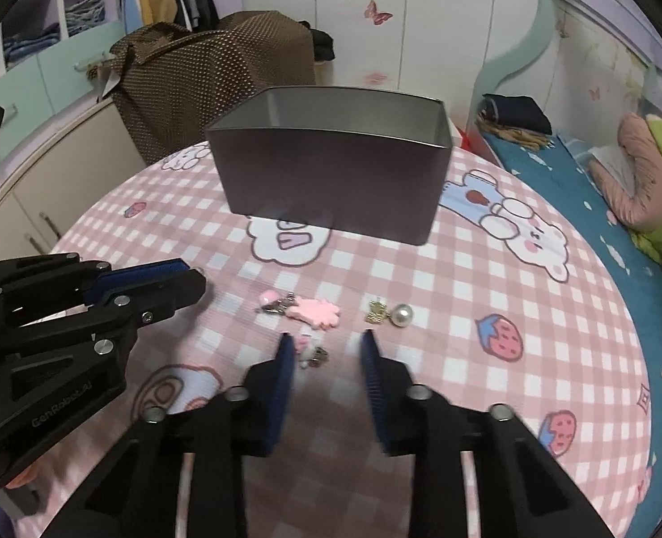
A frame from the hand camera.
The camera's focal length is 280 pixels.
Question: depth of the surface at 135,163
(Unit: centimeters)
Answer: 72.7

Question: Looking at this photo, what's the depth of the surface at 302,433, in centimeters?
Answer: 10.4

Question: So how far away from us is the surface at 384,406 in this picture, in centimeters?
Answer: 7.4

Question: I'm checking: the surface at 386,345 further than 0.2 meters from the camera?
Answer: No

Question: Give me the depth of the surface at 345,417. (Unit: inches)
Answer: 4.2

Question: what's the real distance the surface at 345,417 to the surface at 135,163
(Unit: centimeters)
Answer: 101.2

